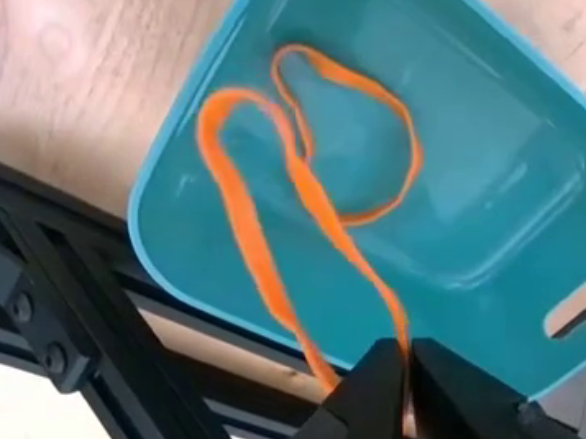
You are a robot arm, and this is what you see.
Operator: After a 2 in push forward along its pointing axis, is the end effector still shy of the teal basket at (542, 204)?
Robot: Yes
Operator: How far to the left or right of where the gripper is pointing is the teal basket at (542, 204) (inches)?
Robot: 2.5 in to the right
